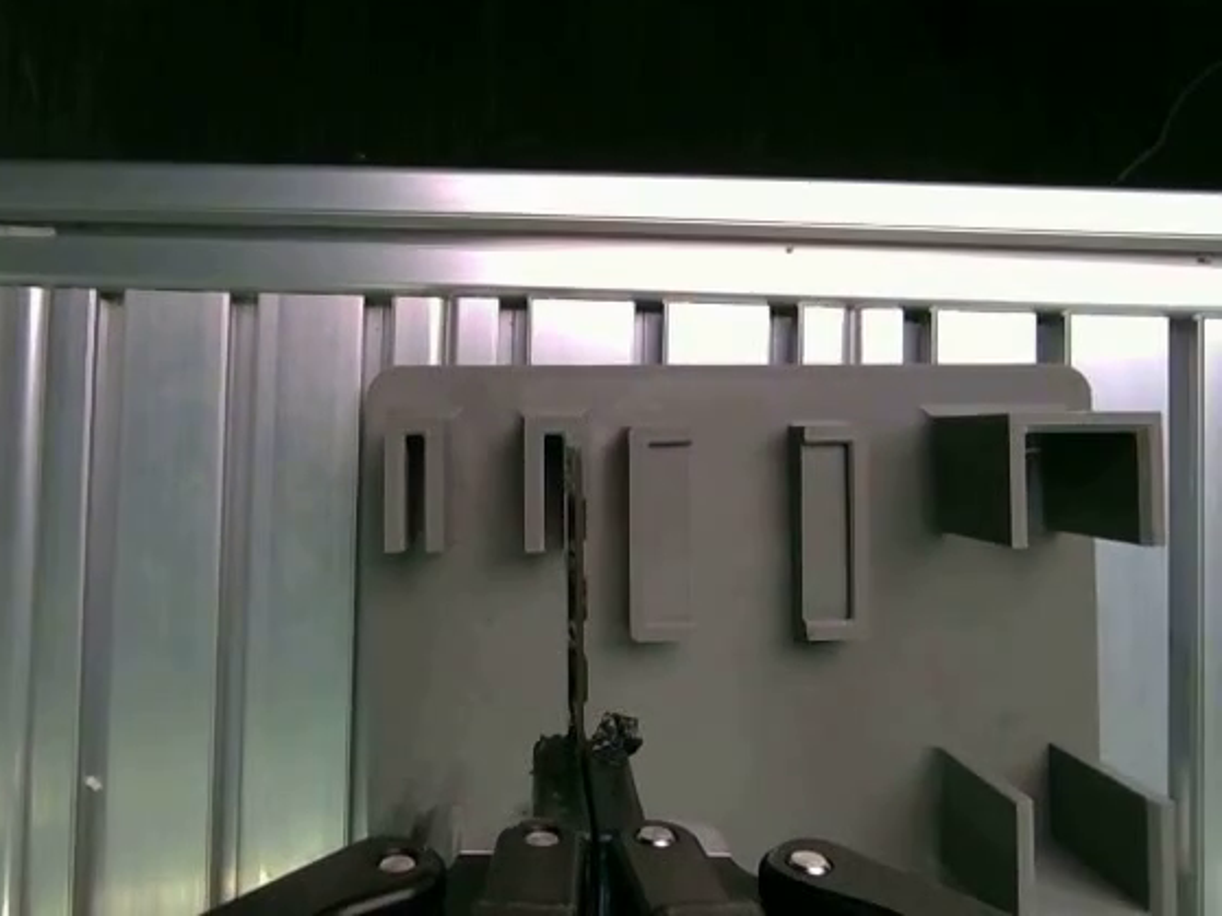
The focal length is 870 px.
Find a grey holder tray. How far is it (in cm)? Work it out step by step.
Position in the image: (840, 560)
Opposite edges: (359, 641), (1096, 641)
Span in the image = 1096 - 359 = 737 px
Actual span ~ 21.0 cm
Distance from the camera = focal length * actual span / span in the image = 870 * 21.0 / 737 = 24.8 cm
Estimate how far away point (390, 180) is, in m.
0.253
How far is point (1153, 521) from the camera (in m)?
0.208
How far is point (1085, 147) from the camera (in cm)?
106.4
